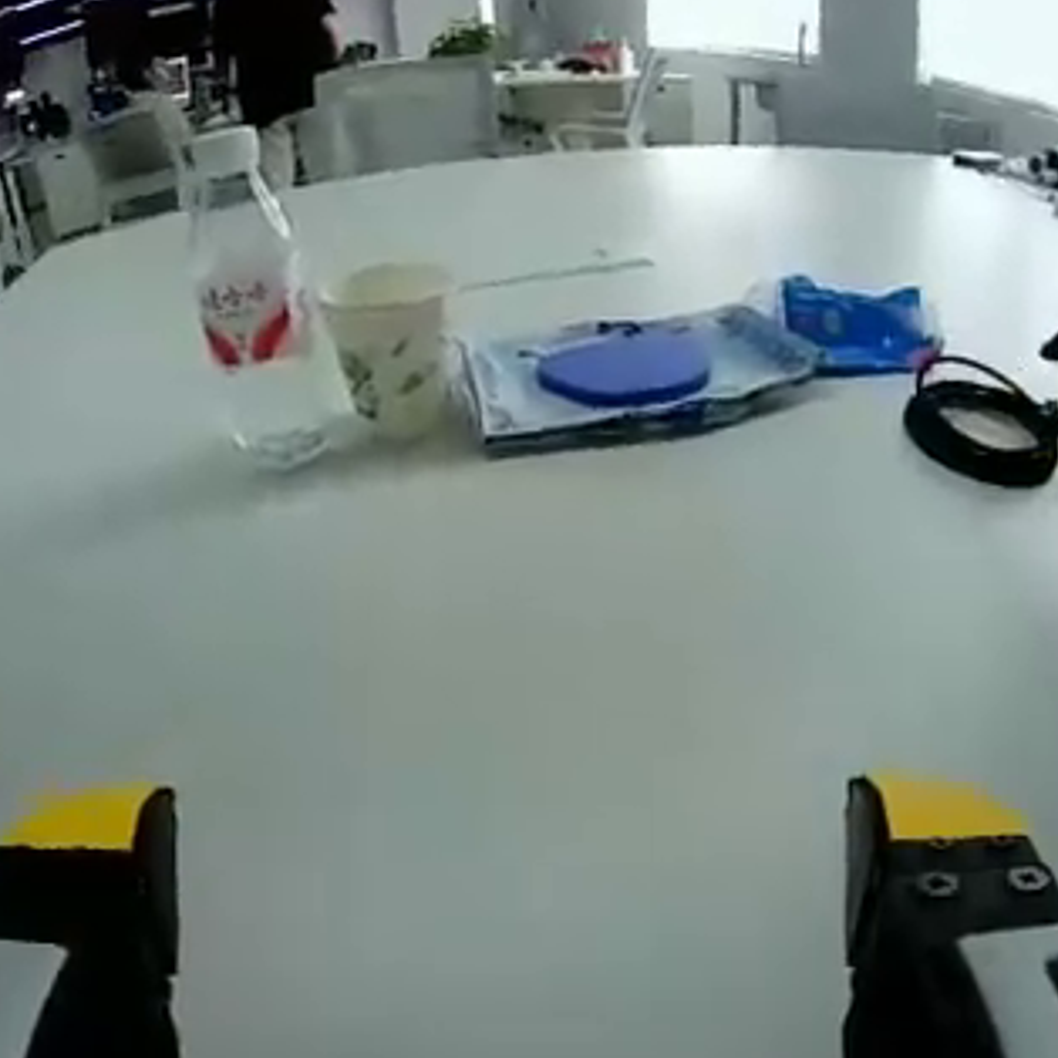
Prompt: Which would a vertical shutter slit moving right-to-left across the frame expose last, the blue tissue pack or the paper cup?
Response: the paper cup

Prompt: If the paper cup started tipping sideways toward the blue tissue pack, which side of the paper cup, right or left as the camera sees it, would need a brace?
Response: right

